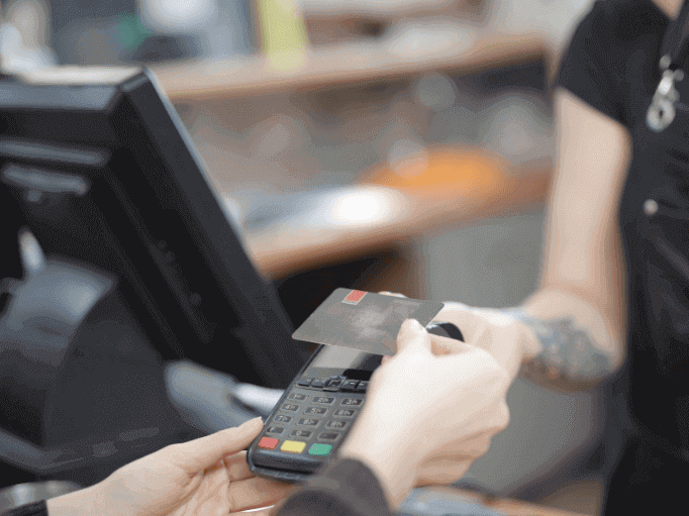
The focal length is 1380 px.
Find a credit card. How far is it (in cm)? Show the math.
Position in the image: (363, 320)
Endpoints: (296, 330), (441, 308)
Size in pixels = √((441 − 296)² + (330 − 308)²) = 147 px
Real size ≈ 8.7 cm
Depth = focal length × real size / size in pixels = 1380 × 8.7 / 147 = 81.7 cm
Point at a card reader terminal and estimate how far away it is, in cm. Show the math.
Position in the image: (317, 411)
Endpoints: (255, 474), (449, 322)
Size in pixels = √((449 − 255)² + (474 − 322)²) = 246 px
Real size ≈ 14.2 cm
Depth = focal length × real size / size in pixels = 1380 × 14.2 / 246 = 79.7 cm
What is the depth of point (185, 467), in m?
0.83
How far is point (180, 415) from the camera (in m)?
0.99
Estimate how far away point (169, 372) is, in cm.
99.5
